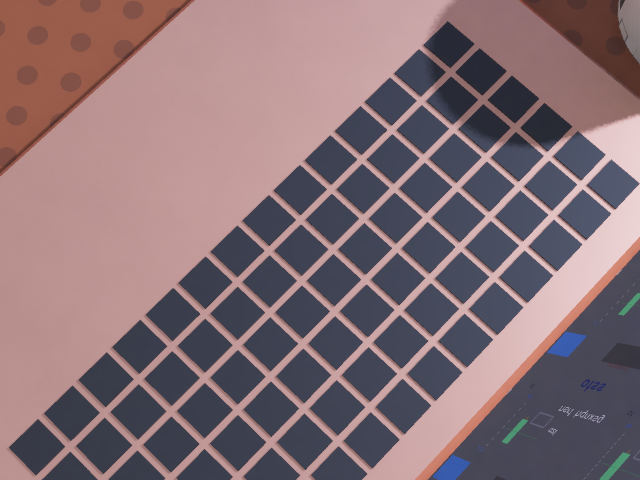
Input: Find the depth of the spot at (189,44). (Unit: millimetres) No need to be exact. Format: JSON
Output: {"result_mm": 565}
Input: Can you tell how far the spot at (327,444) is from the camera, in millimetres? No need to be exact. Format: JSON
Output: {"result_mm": 511}
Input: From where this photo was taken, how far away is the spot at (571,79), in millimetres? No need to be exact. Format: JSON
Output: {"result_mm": 561}
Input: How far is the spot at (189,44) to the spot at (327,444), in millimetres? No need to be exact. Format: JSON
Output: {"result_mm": 187}
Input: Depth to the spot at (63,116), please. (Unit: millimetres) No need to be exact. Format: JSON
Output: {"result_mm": 556}
